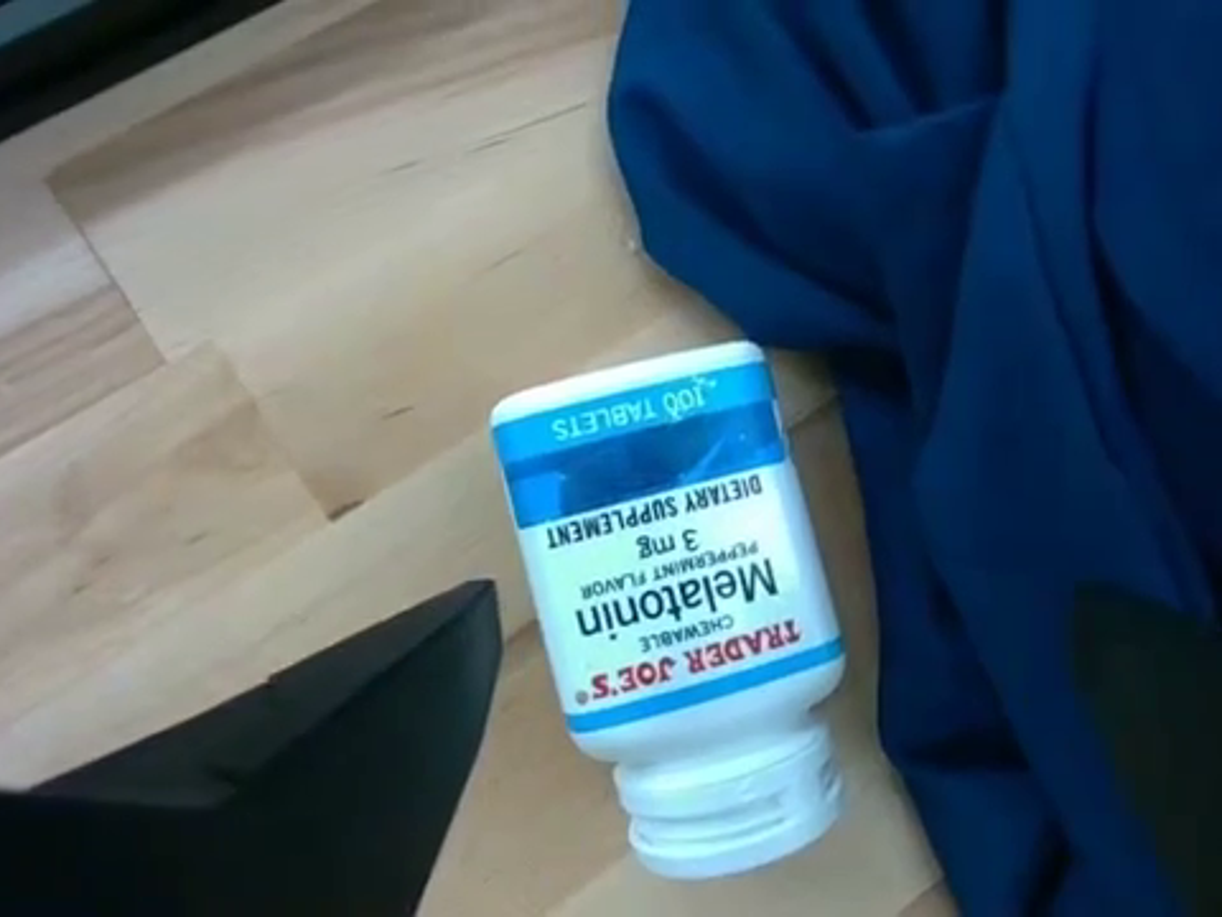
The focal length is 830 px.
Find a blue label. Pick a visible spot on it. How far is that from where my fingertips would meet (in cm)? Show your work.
Where the fingertips would meet: pixel (791, 611), depth ≈ 11.0 cm
Blue label: pixel (670, 612), depth ≈ 13.0 cm
Forward = object depth - fingertip depth = 13.0 - 11.0 = 2.0 cm
Right of the fingertips ≈ -1.7 cm
Down from the fingertips ≈ 0.4 cm
Total distance = sqrt(forward^2 + right^2 + down^2) = sqrt(2.0^2 + (-1.7)^2 + 0.4^2) = 2.7 cm
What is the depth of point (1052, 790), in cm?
15.1
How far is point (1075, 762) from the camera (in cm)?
14.2
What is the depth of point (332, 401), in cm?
16.4
